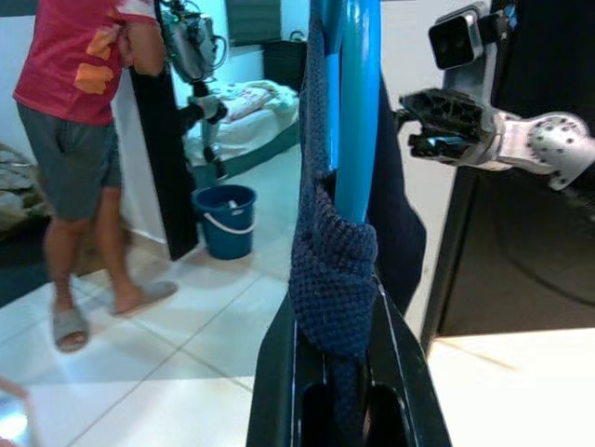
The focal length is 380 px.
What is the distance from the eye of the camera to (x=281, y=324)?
0.076 m

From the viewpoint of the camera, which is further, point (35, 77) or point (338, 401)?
point (35, 77)

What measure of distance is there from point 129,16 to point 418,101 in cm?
94.3

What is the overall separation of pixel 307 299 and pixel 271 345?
13 millimetres

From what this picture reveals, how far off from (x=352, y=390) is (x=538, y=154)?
1.267ft

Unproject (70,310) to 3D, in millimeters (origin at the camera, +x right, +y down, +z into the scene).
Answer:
(-767, 295, 1262)

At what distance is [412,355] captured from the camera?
6.9 centimetres

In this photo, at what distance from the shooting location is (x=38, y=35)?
0.963 metres

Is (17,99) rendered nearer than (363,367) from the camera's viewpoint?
No

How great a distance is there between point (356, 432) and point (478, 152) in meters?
0.342

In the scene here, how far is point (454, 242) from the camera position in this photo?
955 millimetres

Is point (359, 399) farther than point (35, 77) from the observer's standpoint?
No

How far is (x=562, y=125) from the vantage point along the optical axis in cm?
35.6

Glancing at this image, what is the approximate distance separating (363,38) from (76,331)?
1.400 m

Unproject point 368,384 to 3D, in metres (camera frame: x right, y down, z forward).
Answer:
(0.012, 0.028, 0.064)

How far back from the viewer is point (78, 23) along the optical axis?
0.953m

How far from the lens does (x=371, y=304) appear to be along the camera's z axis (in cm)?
6.8

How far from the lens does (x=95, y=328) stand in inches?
50.42

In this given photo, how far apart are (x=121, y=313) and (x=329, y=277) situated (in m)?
1.427

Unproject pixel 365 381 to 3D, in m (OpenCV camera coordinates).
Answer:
(0.011, 0.027, 0.065)

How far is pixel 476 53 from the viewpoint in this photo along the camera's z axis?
34.1cm
